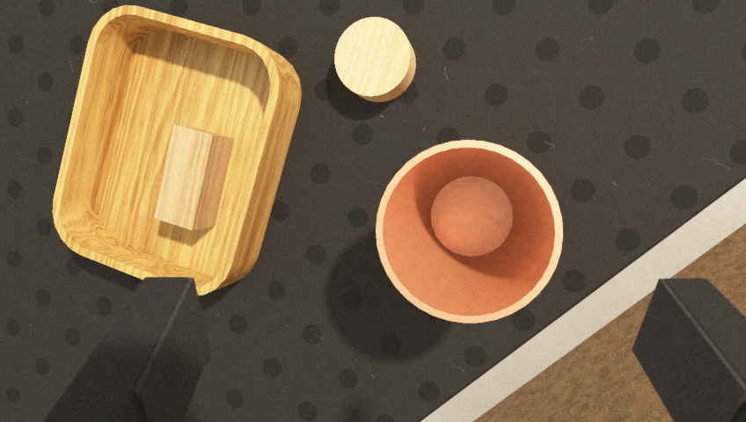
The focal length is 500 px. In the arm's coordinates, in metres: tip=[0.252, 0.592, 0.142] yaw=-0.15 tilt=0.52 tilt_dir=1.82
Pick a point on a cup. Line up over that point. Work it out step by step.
Cup: pixel (469, 231)
Going straight down, the gripper lands at: (464, 222)
Gap right in the image ≈ 0.003 m
Gap up in the image ≈ -0.006 m
Image right, in the arm's axes = (cos(yaw), sin(yaw)) = (cos(-0.15), sin(-0.15)) = (0.989, -0.149)
Image up, in the arm's axes = (-sin(yaw), cos(yaw)) = (0.149, 0.989)
Move = gap right × image right + gap up × image up = 0.003 × (0.989, -0.149) + (-0.006) × (0.149, 0.989) = (0.002, -0.006) m
Target = tip + move = (0.252, 0.592) + (0.002, -0.006) = (0.254, 0.586) m
Length of the move = √(0.002² + (-0.006)²) = 0.006 m
Lined up before moving (within 0.02 m)? 0.006 < 0.02, so yes
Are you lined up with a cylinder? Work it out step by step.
Cylinder: pixel (375, 59)
Going straight down, the gripper lands at: (464, 222)
Gap right in the image ≈ -0.050 m
Gap up in the image ≈ 0.093 m
Image right, in the arm's axes = (cos(yaw), sin(yaw)) = (cos(-0.15), sin(-0.15)) = (0.989, -0.149)
Image up, in the arm's axes = (-sin(yaw), cos(yaw)) = (0.149, 0.989)
Move = gap right × image right + gap up × image up = -0.050 × (0.989, -0.149) + 0.093 × (0.149, 0.989) = (-0.036, 0.099) m
Target = tip + move = (0.252, 0.592) + (-0.036, 0.099) = (0.216, 0.691) m
Length of the move = √((-0.036)² + 0.099²) = 0.105 m
Lined up (within 0.02 m)? 0.105 ≥ 0.02, so no
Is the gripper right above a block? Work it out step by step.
Block: pixel (193, 178)
Going straight down, the gripper lands at: (464, 222)
Gap right in the image ≈ -0.162 m
Gap up in the image ≈ 0.025 m
Image right, in the arm's axes = (cos(yaw), sin(yaw)) = (cos(-0.15), sin(-0.15)) = (0.989, -0.149)
Image up, in the arm's axes = (-sin(yaw), cos(yaw)) = (0.149, 0.989)
Move = gap right × image right + gap up × image up = -0.162 × (0.989, -0.149) + 0.025 × (0.149, 0.989) = (-0.156, 0.049) m
Target = tip + move = (0.252, 0.592) + (-0.156, 0.049) = (0.096, 0.641) m
Length of the move = √((-0.156)² + 0.049²) = 0.164 m
Lined up (within 0.02 m)? 0.164 ≥ 0.02, so no
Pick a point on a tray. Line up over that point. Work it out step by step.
Tray: pixel (132, 135)
Going straight down, the gripper lands at: (464, 222)
Gap right in the image ≈ -0.223 m
Gap up in the image ≈ 0.053 m
Image right, in the arm's axes = (cos(yaw), sin(yaw)) = (cos(-0.15), sin(-0.15)) = (0.989, -0.149)
Image up, in the arm's axes = (-sin(yaw), cos(yaw)) = (0.149, 0.989)
Move = gap right × image right + gap up × image up = -0.223 × (0.989, -0.149) + 0.053 × (0.149, 0.989) = (-0.213, 0.086) m
Target = tip + move = (0.252, 0.592) + (-0.213, 0.086) = (0.039, 0.678) m
Length of the move = √((-0.213)² + 0.086²) = 0.230 m
Lined up before moving (within 0.02 m)? 0.230 ≥ 0.02, so no
